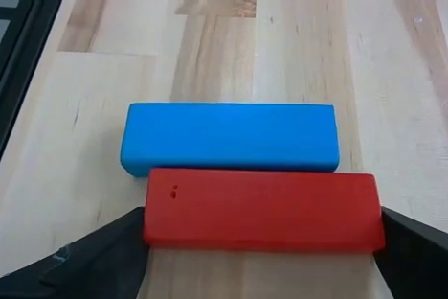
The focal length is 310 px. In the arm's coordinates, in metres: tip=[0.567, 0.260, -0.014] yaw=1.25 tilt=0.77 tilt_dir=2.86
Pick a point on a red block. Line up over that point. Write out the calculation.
Red block: at (261, 211)
Spot straight below the gripper: (268, 222)
Error right in the picture ≈ -0.003 m
Error up in the picture ≈ -0.001 m
Picture right, in the arm's axes = (cos(yaw), sin(yaw)) = (cos(1.25), sin(1.25)) = (0.315, 0.949)
Picture up, in the arm's axes = (-sin(yaw), cos(yaw)) = (-0.949, 0.315)
Move = error right × picture right + error up × picture up = -0.003 × (0.315, 0.949) + (-0.001) × (-0.949, 0.315) = (0.000, -0.003) m
New position = tip + move = (0.567, 0.260) + (0.000, -0.003) = (0.567, 0.257) m
Length of the move = √(0.000² + (-0.003)²) = 0.003 m
Already lined up (within 0.02 m)? 0.003 < 0.02, so yes
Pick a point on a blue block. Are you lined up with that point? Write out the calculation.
Blue block: at (229, 139)
Spot straight below the gripper: (268, 222)
Error right in the picture ≈ -0.012 m
Error up in the picture ≈ 0.020 m
Picture right, in the arm's axes = (cos(yaw), sin(yaw)) = (cos(1.25), sin(1.25)) = (0.315, 0.949)
Picture up, in the arm's axes = (-sin(yaw), cos(yaw)) = (-0.949, 0.315)
Move = error right × picture right + error up × picture up = -0.012 × (0.315, 0.949) + 0.020 × (-0.949, 0.315) = (-0.023, -0.005) m
New position = tip + move = (0.567, 0.260) + (-0.023, -0.005) = (0.544, 0.255) m
Length of the move = √((-0.023)² + (-0.005)²) = 0.024 m
Lined up (within 0.02 m)? 0.024 ≥ 0.02, so no
